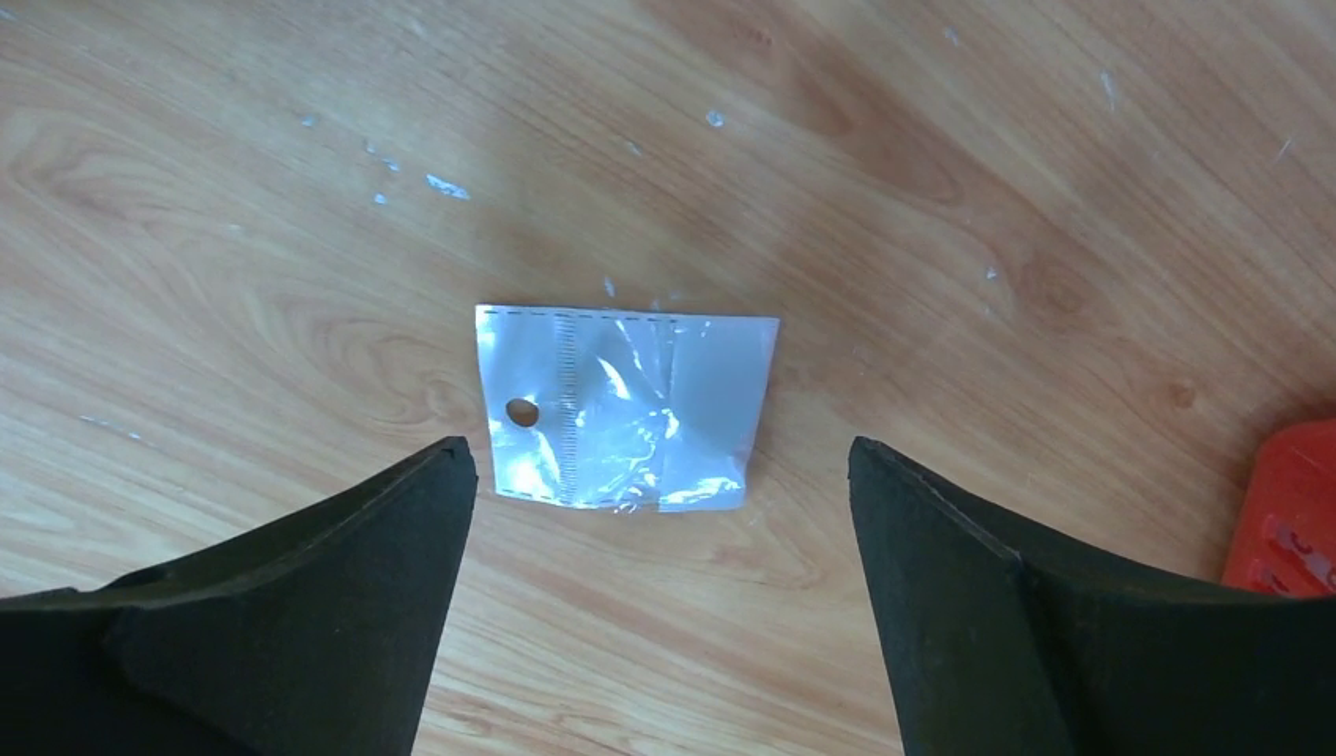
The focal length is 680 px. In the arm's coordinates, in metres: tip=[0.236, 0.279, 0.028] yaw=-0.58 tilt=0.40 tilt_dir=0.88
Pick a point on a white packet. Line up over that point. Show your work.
White packet: at (624, 392)
Where the gripper would land: (634, 432)
Gap right in the picture: about -0.002 m
Gap up in the picture: about 0.010 m
Picture right, in the arm's axes = (cos(yaw), sin(yaw)) = (cos(-0.58), sin(-0.58)) = (0.836, -0.548)
Picture up, in the arm's axes = (-sin(yaw), cos(yaw)) = (0.548, 0.836)
Move = gap right * picture right + gap up * picture up = -0.002 * (0.836, -0.548) + 0.010 * (0.548, 0.836) = (0.004, 0.009) m
New position = tip + move = (0.236, 0.279) + (0.004, 0.009) = (0.240, 0.288) m
Distance to move = sqrt(0.004^2 + 0.009^2) = 0.010 m
Lined up before moving (within 0.02 m)? 0.010 < 0.02, so yes
